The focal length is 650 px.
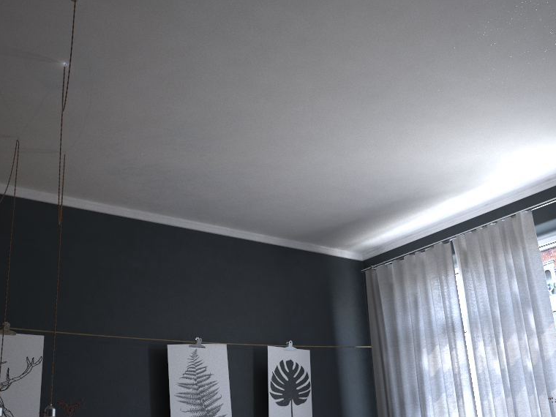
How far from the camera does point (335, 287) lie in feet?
18.1

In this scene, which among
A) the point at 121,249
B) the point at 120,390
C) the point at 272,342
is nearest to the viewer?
the point at 120,390

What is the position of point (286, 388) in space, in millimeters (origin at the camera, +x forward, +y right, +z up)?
(4723, 62, -1325)

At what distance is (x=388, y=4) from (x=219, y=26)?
0.70 m

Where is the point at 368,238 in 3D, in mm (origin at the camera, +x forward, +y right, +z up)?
(5399, 755, -248)

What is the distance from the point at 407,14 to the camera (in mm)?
2746

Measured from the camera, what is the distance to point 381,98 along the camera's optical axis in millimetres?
3350

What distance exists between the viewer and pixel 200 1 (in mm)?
2605

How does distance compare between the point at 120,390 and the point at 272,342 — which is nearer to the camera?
the point at 120,390

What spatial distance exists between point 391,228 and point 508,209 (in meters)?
0.94

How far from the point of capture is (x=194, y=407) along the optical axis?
4249mm

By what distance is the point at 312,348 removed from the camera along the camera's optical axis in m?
5.14

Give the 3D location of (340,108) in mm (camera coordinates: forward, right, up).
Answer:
(3424, 328, 522)

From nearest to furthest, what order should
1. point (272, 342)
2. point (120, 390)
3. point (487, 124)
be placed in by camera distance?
point (487, 124)
point (120, 390)
point (272, 342)

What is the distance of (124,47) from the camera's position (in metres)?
2.86

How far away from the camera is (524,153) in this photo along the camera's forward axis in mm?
4050

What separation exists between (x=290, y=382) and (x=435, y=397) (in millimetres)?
1072

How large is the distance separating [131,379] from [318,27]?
8.43ft

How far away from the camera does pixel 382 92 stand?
10.8 ft

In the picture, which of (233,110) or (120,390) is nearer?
(233,110)

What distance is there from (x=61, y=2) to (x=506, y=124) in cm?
242

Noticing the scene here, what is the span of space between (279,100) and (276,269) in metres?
2.13
